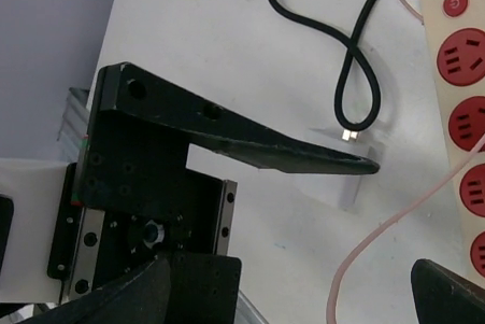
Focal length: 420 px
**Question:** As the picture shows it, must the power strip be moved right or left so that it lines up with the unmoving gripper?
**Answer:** Left

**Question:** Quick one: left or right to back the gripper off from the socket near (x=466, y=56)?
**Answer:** Left

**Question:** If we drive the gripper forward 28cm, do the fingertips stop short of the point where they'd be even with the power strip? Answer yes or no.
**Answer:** No

